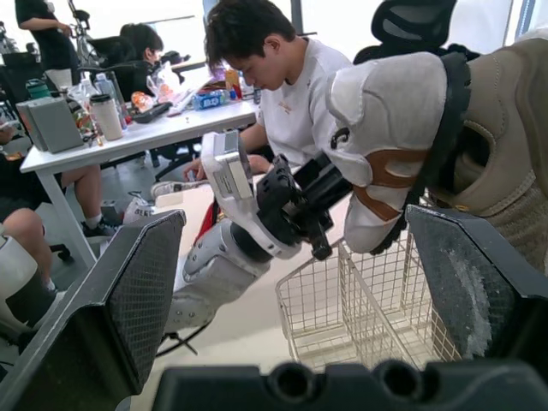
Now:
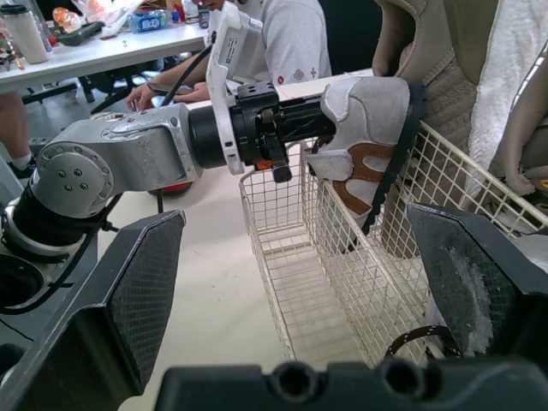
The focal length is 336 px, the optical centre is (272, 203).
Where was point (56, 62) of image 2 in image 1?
[129, 138]
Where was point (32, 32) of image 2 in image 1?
[112, 115]
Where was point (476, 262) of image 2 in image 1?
on the gripper
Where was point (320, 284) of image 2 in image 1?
hidden
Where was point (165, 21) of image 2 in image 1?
[224, 99]
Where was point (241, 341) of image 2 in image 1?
out of view
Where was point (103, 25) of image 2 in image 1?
[170, 105]
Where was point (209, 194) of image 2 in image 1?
hidden
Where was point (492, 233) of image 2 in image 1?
on the gripper
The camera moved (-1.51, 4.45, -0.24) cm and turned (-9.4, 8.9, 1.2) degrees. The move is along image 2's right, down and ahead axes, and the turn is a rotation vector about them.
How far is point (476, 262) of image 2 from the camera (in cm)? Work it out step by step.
Same point in image 1: it moves with the camera, so can't triangulate
Estimated depth: about 7.0 cm
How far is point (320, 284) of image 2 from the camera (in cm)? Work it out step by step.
Same point in image 1: hidden, so can't triangulate
Estimated depth: about 36.8 cm
